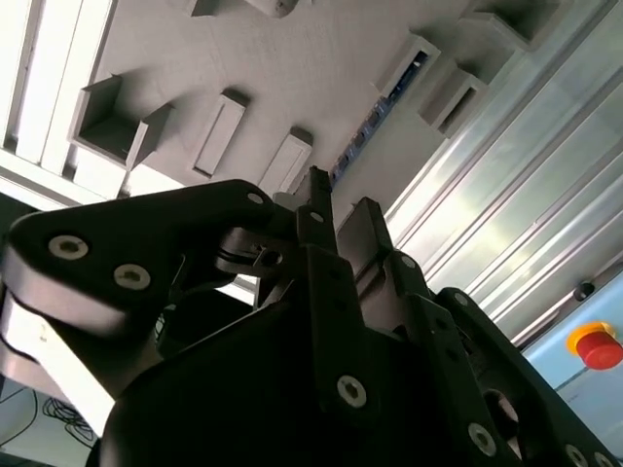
Query: Give the depth of the point at (x=225, y=42) relative to the camera. Reply in plain English.
Result: That's 8.8 inches.
Query: Is the point at (x=387, y=305) more remote from the camera than the point at (x=579, y=292)? (Y/N)
Result: N
Query: Let me check the distance from the point at (x=418, y=40) to the point at (x=519, y=140). Reply in plain English.
Result: I get 4.3 inches.
Query: Can you tell how far the point at (x=418, y=40) is from the camera? Reply in plain English.
Result: Its depth is about 7.9 inches.
Query: Distance from camera to the point at (x=238, y=183): does it exceed 10 inches? (Y/N)
Result: N
Query: What's the range from the camera to the point at (x=482, y=363)? Reply in plain English.
Result: It's roughly 4.1 inches from the lens.
Query: Roughly how far is the point at (x=238, y=183) from the point at (x=579, y=292) in the actual scene? Reply in plain English.
Result: About 12.5 inches apart.
